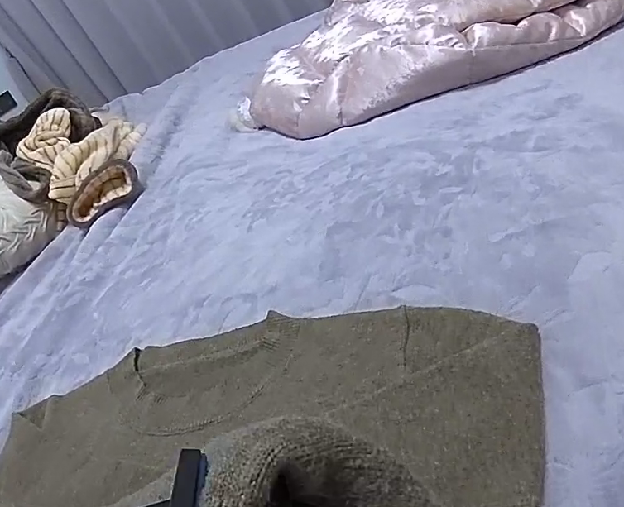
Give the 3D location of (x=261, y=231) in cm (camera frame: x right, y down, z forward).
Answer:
(-5.0, -2.1, 49.9)

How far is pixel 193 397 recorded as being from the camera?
1.149 feet

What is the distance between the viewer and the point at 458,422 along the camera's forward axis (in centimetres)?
23.8

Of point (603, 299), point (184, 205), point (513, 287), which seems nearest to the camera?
point (603, 299)

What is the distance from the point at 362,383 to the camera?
11.57 inches

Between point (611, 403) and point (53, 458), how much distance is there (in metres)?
0.401

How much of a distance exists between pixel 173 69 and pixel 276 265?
165.5 centimetres

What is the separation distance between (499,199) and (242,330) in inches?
8.77

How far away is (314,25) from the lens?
3.874 ft

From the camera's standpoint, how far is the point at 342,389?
0.298 meters

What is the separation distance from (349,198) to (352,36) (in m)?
0.382

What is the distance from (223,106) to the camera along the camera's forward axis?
0.945 m

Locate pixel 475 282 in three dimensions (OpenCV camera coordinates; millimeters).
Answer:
(107, 16, 321)

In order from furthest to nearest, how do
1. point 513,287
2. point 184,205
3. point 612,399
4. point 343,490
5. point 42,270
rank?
point 42,270 > point 184,205 > point 513,287 > point 612,399 > point 343,490

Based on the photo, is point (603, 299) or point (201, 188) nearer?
point (603, 299)

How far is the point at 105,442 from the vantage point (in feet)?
1.142

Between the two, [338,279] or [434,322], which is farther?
[338,279]

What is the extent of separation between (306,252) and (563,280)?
21.6 cm

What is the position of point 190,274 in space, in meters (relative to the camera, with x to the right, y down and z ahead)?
(-0.119, 0.019, 0.489)

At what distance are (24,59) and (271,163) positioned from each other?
1.937 meters

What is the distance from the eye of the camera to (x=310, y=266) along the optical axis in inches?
16.33

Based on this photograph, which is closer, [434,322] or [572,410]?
[572,410]

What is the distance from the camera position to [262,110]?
2.451ft
